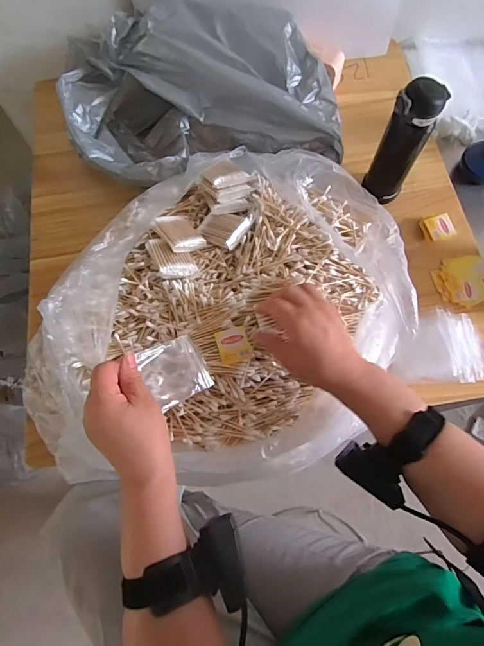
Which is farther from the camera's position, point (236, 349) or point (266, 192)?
point (266, 192)

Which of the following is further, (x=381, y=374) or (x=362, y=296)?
(x=362, y=296)

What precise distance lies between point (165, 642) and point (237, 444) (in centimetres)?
22.1

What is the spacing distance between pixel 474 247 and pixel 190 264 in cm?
49.3

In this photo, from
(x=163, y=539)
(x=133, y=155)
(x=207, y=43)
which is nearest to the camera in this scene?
(x=163, y=539)

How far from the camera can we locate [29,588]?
99.9cm

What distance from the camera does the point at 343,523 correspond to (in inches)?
40.39

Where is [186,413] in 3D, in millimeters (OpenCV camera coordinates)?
(-68, 112, 492)

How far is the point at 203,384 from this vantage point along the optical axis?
1.445 ft

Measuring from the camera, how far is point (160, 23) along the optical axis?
2.063 feet

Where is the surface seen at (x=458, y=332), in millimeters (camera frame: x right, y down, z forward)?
(331, 14, 610)

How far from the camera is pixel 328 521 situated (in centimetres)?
101.8

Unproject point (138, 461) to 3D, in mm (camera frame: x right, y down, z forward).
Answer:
(-90, 121, 350)

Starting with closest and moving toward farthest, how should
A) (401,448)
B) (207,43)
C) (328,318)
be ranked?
(401,448), (328,318), (207,43)

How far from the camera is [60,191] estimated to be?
2.487 ft

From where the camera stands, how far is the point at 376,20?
78.5cm

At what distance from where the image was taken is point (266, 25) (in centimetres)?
65.9

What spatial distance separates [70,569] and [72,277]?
328 mm

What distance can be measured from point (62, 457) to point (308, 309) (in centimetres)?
34.9

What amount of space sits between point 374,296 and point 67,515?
1.586 feet

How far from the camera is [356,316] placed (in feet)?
1.812

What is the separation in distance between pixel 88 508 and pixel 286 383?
281 millimetres

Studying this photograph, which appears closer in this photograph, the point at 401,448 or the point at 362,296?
the point at 401,448
